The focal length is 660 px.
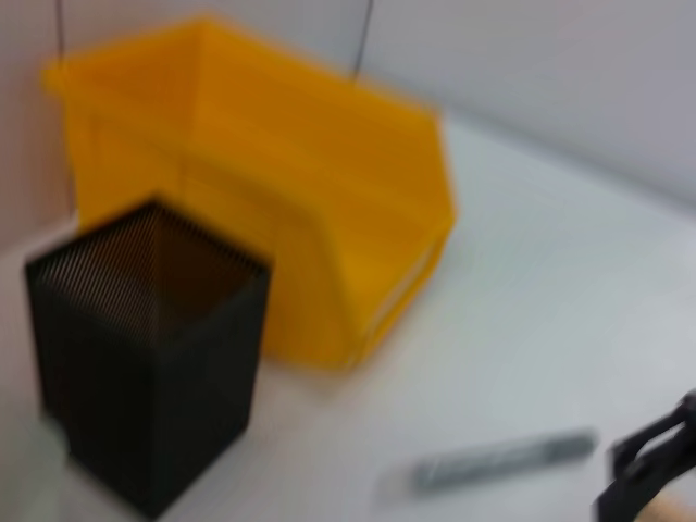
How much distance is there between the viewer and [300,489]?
0.348 m

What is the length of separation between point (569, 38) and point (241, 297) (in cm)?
48.7

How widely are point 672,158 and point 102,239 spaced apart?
0.541 metres

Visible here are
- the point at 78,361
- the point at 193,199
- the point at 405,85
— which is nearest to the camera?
the point at 78,361

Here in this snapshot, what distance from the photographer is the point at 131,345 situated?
10.15 inches

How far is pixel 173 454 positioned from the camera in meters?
0.295

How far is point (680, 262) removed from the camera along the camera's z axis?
618 millimetres

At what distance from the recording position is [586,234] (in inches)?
24.71

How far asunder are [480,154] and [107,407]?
1.772 feet

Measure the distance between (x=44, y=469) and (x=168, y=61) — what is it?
0.295m

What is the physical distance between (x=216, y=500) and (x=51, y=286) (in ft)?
0.451

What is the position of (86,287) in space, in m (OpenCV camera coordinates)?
(-0.117, 0.011, 0.306)

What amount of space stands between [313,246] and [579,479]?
0.208m

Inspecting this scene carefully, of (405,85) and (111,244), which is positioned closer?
(111,244)

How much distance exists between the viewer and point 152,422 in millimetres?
271

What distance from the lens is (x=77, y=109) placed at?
37.7cm

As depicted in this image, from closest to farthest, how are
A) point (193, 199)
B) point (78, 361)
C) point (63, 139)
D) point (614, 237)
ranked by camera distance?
1. point (78, 361)
2. point (193, 199)
3. point (63, 139)
4. point (614, 237)

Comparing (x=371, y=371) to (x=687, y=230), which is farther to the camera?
(x=687, y=230)

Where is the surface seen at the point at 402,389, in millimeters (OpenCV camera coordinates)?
(39, 80, 420)

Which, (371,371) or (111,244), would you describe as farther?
(371,371)

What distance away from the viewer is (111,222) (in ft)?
1.022

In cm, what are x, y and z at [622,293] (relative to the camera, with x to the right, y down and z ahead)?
(23.5, 2.4, 55.8)

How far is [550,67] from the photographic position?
65.2 cm
